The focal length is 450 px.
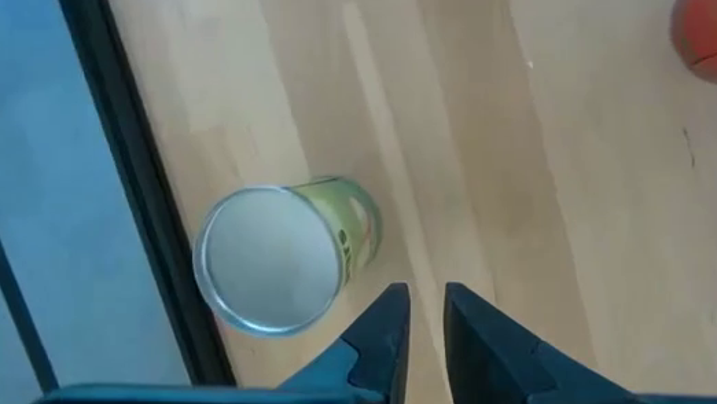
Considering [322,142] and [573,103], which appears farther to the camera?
[322,142]

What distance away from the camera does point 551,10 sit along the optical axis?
24.4 cm

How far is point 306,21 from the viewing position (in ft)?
0.904

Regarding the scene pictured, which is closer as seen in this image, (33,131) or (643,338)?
(643,338)

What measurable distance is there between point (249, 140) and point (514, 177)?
0.547 feet

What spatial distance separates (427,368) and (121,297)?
128.8cm

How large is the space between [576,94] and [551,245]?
8.7 cm

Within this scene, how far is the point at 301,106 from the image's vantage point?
11.11 inches

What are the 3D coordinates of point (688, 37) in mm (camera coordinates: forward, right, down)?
(219, 168, -83)

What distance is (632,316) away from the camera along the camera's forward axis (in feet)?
0.818

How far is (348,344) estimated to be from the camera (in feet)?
0.231

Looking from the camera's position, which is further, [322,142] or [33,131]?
[33,131]

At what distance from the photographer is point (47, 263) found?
1.366 m

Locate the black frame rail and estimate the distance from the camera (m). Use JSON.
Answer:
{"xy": [147, 206], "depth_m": 0.302}

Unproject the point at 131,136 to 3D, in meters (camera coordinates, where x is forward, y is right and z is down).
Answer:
(0.299, -0.148, -0.042)

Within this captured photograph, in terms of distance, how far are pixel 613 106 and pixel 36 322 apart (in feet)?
5.533

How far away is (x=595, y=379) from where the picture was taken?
0.059 meters

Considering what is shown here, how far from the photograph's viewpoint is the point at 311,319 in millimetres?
193
